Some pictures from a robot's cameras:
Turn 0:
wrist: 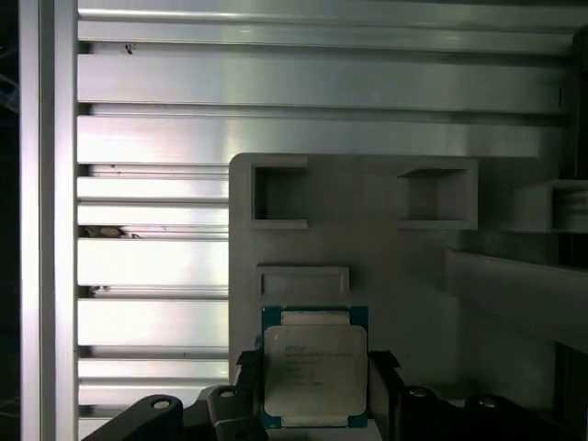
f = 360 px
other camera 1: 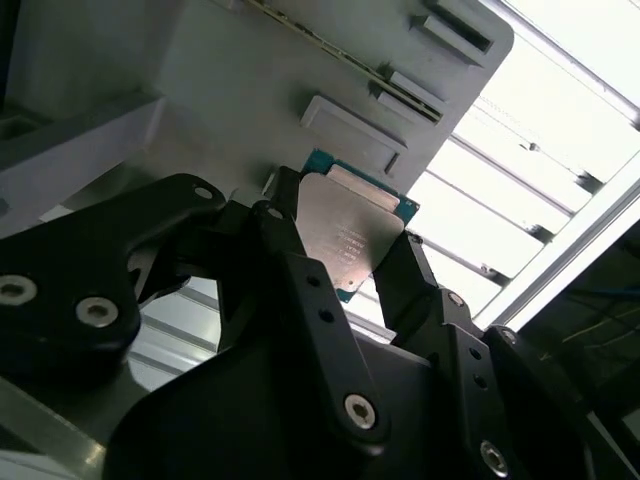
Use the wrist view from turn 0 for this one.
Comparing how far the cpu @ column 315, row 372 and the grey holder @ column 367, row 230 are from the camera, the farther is the grey holder.
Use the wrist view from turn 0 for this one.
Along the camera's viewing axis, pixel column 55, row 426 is 23.8cm out.
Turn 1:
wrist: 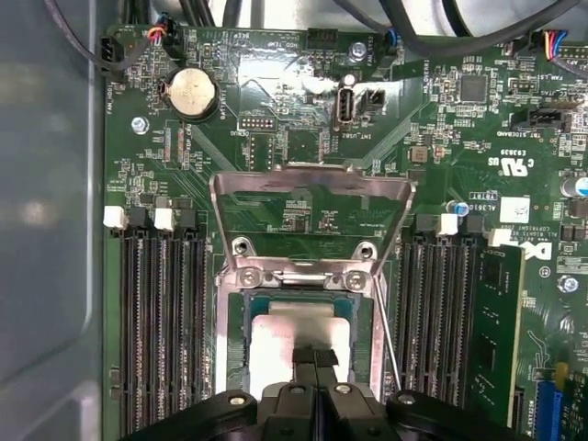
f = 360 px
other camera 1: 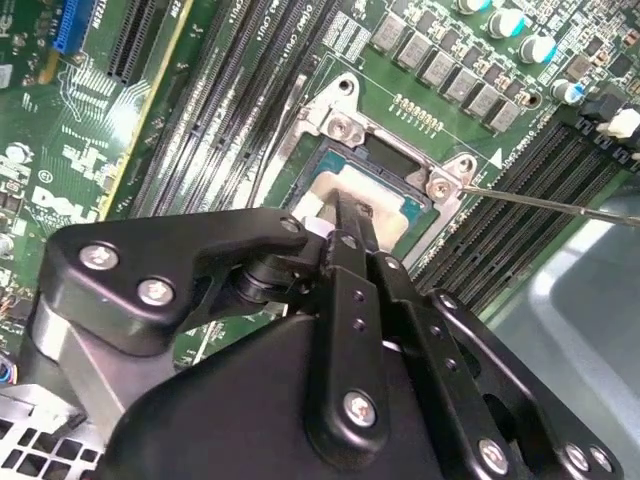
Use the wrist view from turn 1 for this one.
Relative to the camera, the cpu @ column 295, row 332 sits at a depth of 15.9cm.
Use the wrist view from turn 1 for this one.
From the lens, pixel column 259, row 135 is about 16.2cm away.
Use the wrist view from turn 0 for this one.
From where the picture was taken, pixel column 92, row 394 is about 23.9cm away.
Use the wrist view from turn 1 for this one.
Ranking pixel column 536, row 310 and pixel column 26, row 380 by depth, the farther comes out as pixel column 536, row 310.
